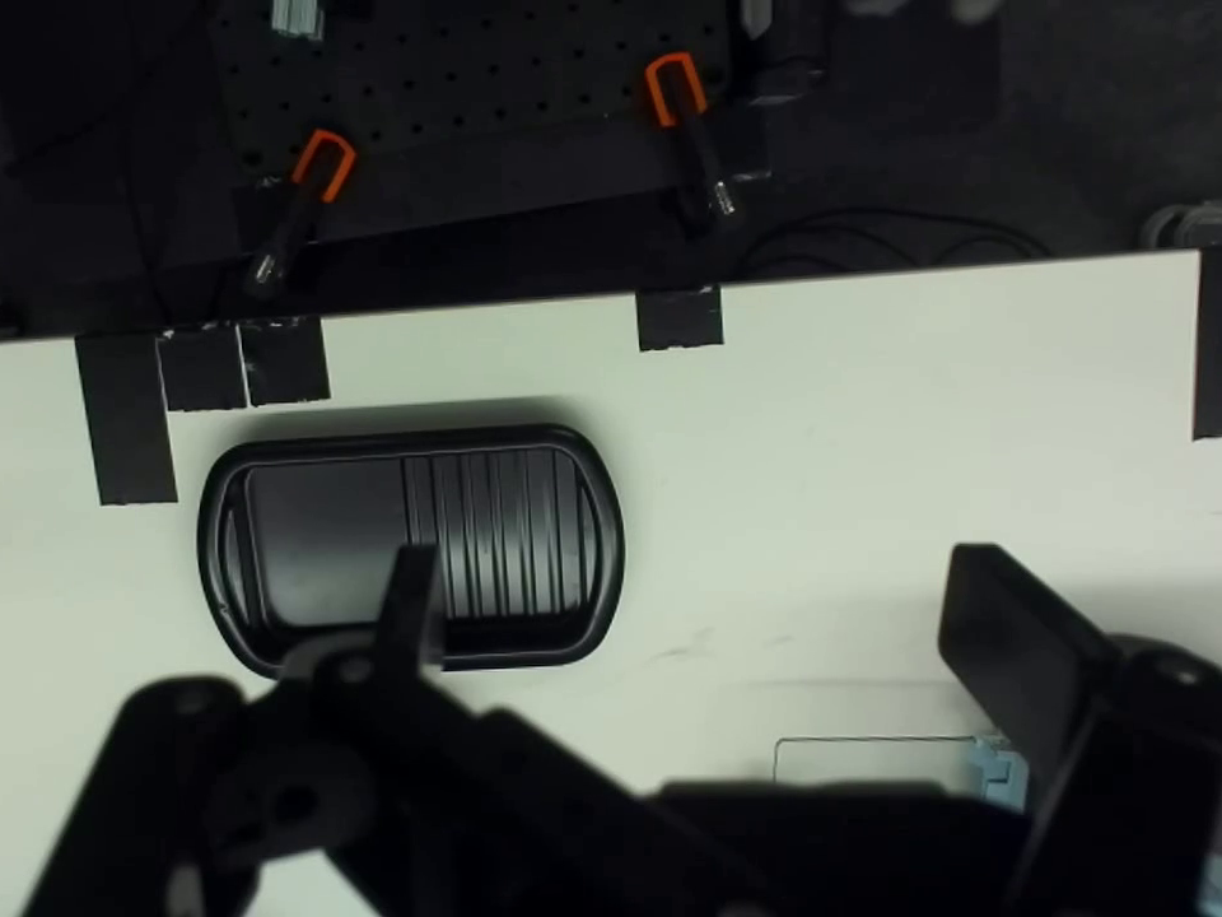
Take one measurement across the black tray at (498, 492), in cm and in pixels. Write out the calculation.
Real size ≈ 26.1 cm
Edges: (200, 564), (622, 540)
Size in the image = √((622 - 200)² + (564 - 540)²) = 423 px
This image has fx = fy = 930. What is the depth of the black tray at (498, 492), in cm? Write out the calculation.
Depth = focal length · real size / size in the image = 930 · 26.1 / 423 = 57.4 cm
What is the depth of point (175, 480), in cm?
59.3
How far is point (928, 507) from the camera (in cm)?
57.5
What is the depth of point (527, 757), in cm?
9.2
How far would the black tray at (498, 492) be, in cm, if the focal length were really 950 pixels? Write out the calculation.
Depth = focal length · real size / size in the image = 950 · 26.1 / 423 = 58.6 cm
